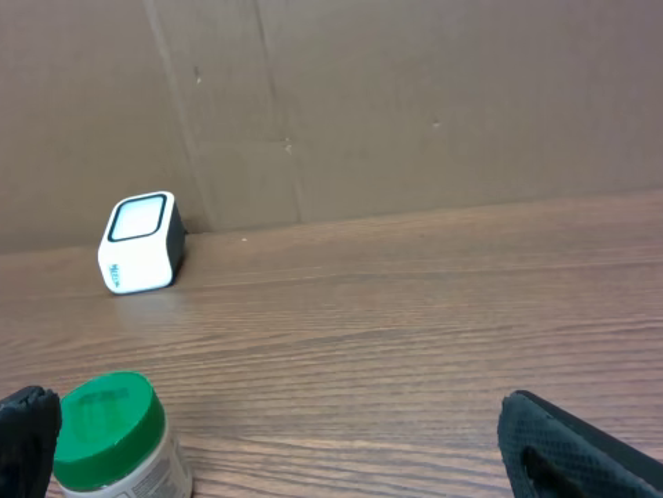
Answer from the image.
> The jar located at x=118, y=451 right of the gripper?
a) No
b) Yes
a
> What is the projected distance from the fingertips to the jar located at x=118, y=451 along the approach direction?
a) 18 cm
b) 10 cm
b
